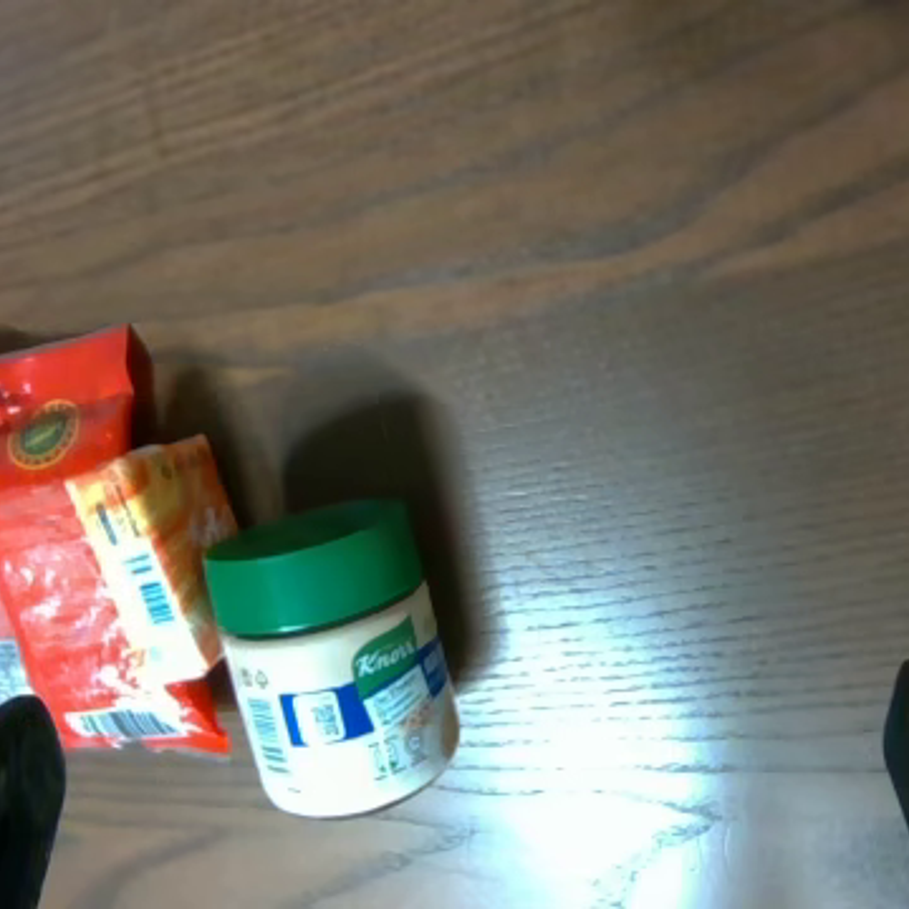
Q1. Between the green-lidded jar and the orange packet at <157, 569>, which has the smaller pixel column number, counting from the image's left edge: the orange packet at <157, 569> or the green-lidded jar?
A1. the orange packet

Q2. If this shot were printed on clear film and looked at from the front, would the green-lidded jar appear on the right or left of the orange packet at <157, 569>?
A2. right

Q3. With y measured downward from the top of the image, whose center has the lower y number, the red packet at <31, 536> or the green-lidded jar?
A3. the red packet

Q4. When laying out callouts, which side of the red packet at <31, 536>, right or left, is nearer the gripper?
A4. right

